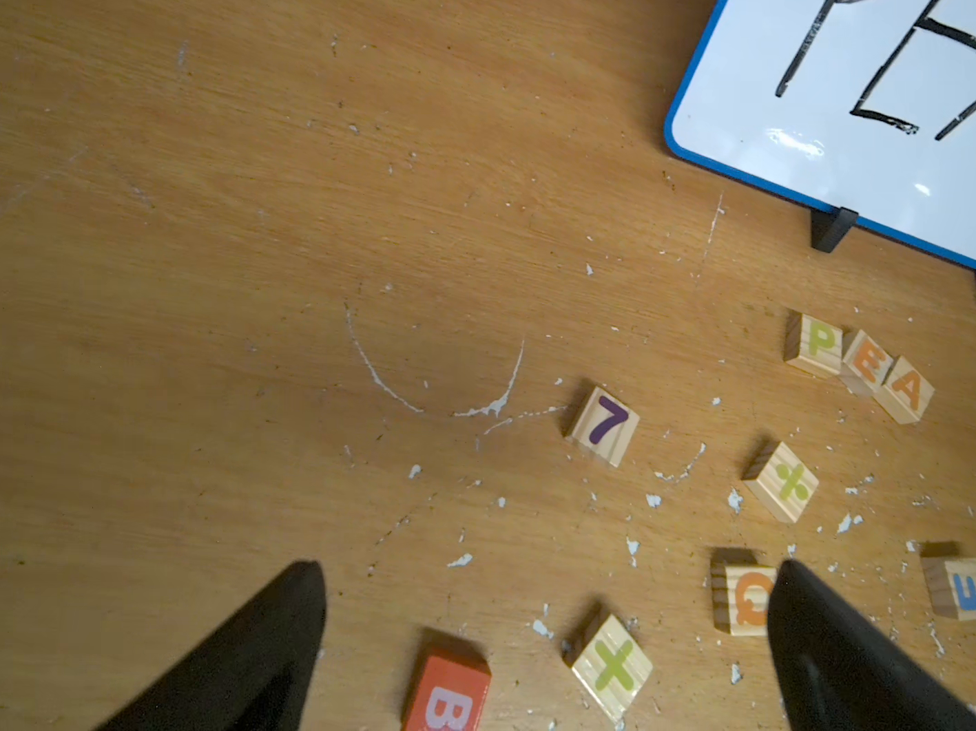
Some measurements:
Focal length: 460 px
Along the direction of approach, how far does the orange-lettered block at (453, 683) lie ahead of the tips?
4.8 cm
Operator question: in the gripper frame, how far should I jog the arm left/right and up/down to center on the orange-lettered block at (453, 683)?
3.2 cm left and 13.0 cm down
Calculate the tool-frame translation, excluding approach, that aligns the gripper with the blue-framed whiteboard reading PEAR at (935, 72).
24.1 cm right and 8.7 cm up
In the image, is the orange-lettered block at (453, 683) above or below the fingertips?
below
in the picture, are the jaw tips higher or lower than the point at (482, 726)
higher
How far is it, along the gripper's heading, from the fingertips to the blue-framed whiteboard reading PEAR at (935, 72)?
24.3 cm
